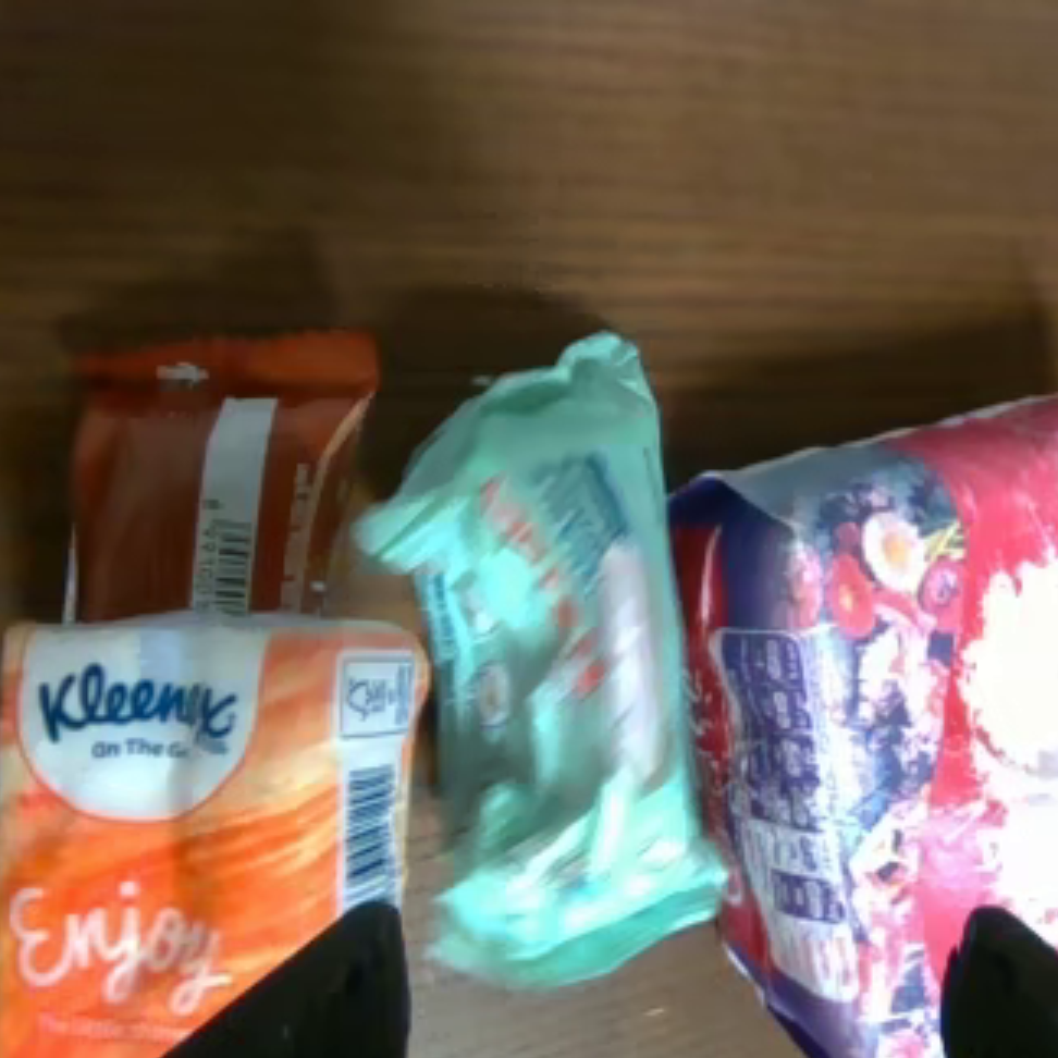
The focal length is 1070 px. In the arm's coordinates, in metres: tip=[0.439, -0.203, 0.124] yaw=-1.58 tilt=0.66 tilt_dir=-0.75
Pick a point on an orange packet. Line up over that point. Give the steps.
Orange packet: at (200, 733)
Where the gripper would land: (419, 805)
Offset right in the picture ≈ -0.033 m
Offset up in the picture ≈ 0.013 m
Picture right, in the arm's axes = (cos(yaw), sin(yaw)) = (cos(-1.58), sin(-1.58)) = (-0.009, -1.000)
Picture up, in the arm's axes = (-sin(yaw), cos(yaw)) = (1.000, -0.009)
Move = offset right × picture right + offset up × picture up = -0.033 × (-0.009, -1.000) + 0.013 × (1.000, -0.009) = (0.013, 0.033) m
New position = tip + move = (0.439, -0.203) + (0.013, 0.033) = (0.452, -0.170) m
Distance to move = √(0.013² + 0.033²) = 0.035 m
Already lined up (within 0.02 m)? 0.035 ≥ 0.02, so no
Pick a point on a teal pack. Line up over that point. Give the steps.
Teal pack: at (520, 527)
Where the gripper would land: (419, 805)
Offset right in the picture ≈ 0.018 m
Offset up in the picture ≈ 0.045 m
Picture right, in the arm's axes = (cos(yaw), sin(yaw)) = (cos(-1.58), sin(-1.58)) = (-0.009, -1.000)
Picture up, in the arm's axes = (-sin(yaw), cos(yaw)) = (1.000, -0.009)
Move = offset right × picture right + offset up × picture up = 0.018 × (-0.009, -1.000) + 0.045 × (1.000, -0.009) = (0.045, -0.018) m
New position = tip + move = (0.439, -0.203) + (0.045, -0.018) = (0.484, -0.221) m
Distance to move = √(0.045² + (-0.018)²) = 0.048 m
Already lined up (within 0.02 m)? 0.048 ≥ 0.02, so no
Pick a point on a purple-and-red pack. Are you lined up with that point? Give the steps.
Purple-and-red pack: at (958, 582)
Where the gripper would land: (419, 805)
Offset right in the picture ≈ 0.100 m
Offset up in the picture ≈ 0.037 m
Picture right, in the arm's axes = (cos(yaw), sin(yaw)) = (cos(-1.58), sin(-1.58)) = (-0.009, -1.000)
Picture up, in the arm's axes = (-sin(yaw), cos(yaw)) = (1.000, -0.009)
Move = offset right × picture right + offset up × picture up = 0.100 × (-0.009, -1.000) + 0.037 × (1.000, -0.009) = (0.036, -0.100) m
New position = tip + move = (0.439, -0.203) + (0.036, -0.100) = (0.475, -0.303) m
Distance to move = √(0.036² + (-0.100)²) = 0.106 m
Lined up (within 0.02 m)? 0.106 ≥ 0.02, so no
